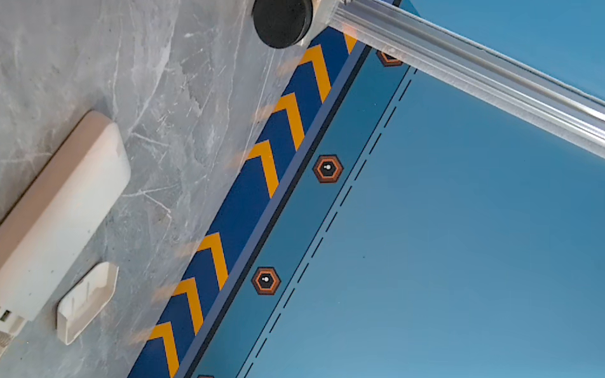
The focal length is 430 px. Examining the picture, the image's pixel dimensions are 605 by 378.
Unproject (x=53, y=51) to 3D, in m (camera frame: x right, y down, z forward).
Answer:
(-0.094, -0.050, 0.150)

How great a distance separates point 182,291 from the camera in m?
0.691

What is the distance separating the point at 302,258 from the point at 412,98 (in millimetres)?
289

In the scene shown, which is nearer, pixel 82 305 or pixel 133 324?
pixel 82 305

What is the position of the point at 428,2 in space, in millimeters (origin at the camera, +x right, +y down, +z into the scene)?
(162, -240, 697)

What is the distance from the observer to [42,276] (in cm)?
17.5

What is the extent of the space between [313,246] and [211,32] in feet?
1.535

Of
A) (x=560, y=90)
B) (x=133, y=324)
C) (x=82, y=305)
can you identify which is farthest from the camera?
(x=560, y=90)

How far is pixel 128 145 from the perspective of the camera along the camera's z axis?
243 mm

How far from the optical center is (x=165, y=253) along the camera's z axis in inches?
17.10

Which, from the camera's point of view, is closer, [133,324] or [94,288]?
[94,288]

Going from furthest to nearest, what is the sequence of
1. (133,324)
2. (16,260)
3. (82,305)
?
(133,324) → (82,305) → (16,260)

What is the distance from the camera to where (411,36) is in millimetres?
738

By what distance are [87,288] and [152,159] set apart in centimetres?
9.8

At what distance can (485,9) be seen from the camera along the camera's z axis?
663 mm

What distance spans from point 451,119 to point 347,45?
194 millimetres

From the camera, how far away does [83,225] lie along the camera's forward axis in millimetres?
195

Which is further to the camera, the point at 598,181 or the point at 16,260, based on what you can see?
the point at 598,181

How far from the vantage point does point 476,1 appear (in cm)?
65.8

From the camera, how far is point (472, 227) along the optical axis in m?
0.727

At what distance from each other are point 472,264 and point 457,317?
0.078 m

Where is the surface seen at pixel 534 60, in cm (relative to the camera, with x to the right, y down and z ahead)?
(30.1, -15.9, 71.0)

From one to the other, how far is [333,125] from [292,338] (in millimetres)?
329
